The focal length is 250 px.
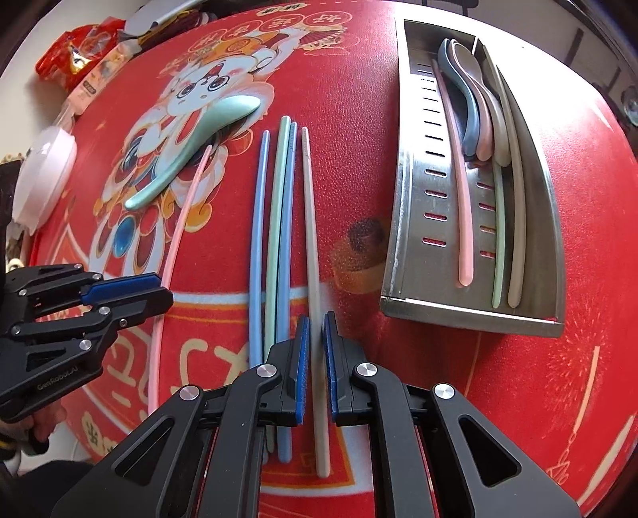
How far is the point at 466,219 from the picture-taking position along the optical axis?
12.1cm

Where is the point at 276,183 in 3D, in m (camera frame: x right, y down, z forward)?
(-0.024, -0.051, 0.147)

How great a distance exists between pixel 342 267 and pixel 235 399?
3.53 inches

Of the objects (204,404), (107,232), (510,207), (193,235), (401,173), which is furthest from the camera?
(107,232)

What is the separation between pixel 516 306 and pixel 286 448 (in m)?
0.154

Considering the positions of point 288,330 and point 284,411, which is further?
point 288,330

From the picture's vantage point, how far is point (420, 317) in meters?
0.083

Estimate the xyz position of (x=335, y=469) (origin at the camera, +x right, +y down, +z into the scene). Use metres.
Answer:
(0.012, 0.119, 0.106)

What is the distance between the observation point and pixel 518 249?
0.351 feet

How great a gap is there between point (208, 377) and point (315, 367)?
7.0 centimetres

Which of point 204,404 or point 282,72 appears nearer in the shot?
point 204,404

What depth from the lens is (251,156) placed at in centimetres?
16.5

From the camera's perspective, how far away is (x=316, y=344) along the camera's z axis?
125mm

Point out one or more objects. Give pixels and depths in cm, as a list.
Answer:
- steel tray (403, 224): 9.3 cm
- green chopstick (274, 224): 14.1 cm
- grey chopstick (310, 224): 14.1 cm

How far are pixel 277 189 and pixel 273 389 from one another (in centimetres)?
11.4

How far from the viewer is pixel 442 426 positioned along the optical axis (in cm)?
5.1

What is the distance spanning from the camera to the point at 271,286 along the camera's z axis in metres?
0.133

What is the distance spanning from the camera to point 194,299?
14.6cm
